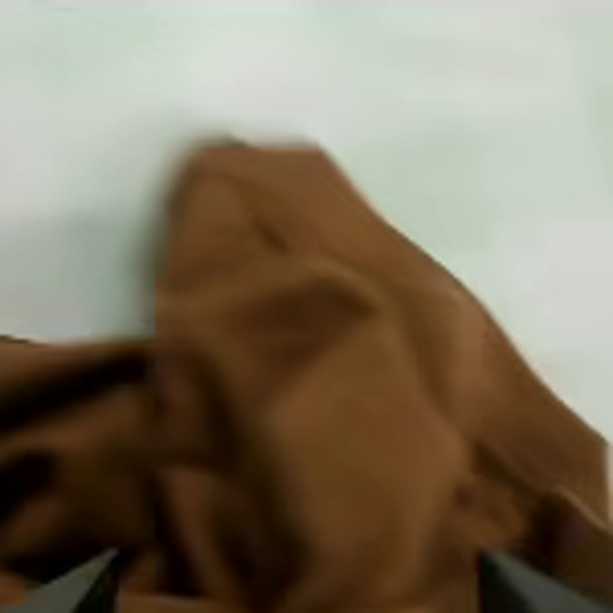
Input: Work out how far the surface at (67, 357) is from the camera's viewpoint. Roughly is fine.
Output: approx. 0.27 m
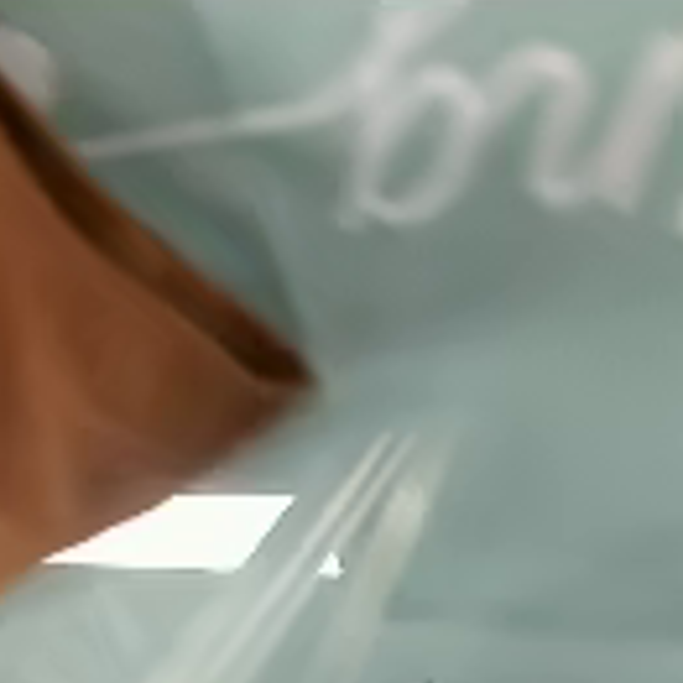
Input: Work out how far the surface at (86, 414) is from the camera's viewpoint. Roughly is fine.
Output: approx. 0.18 m
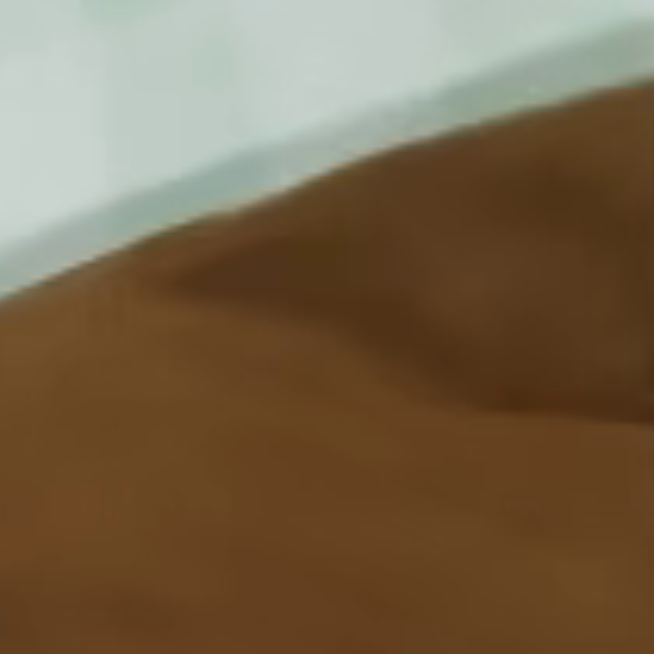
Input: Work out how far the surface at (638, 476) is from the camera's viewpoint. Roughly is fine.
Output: approx. 0.28 m
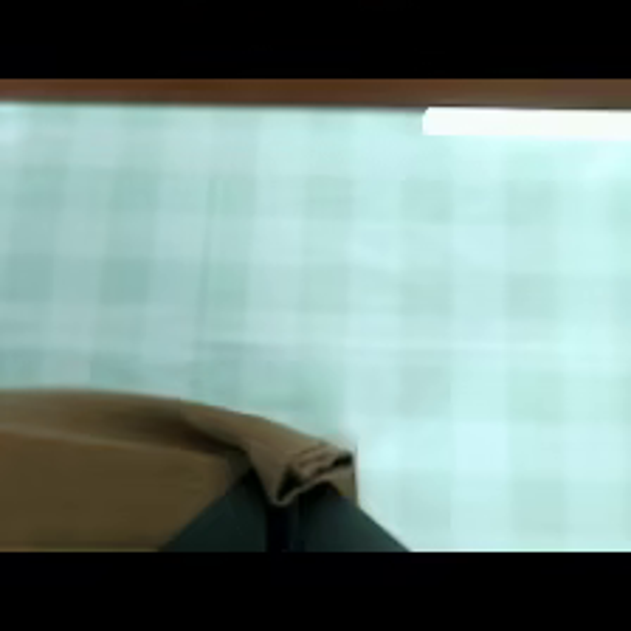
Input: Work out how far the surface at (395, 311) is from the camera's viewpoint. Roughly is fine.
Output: approx. 0.52 m
